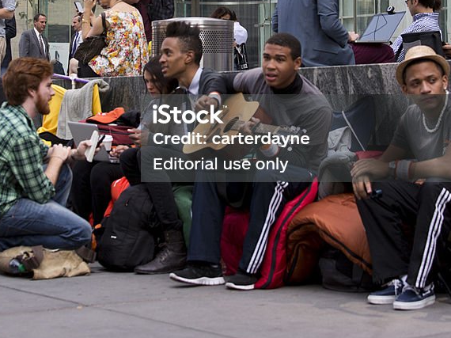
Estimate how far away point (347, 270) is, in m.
6.598
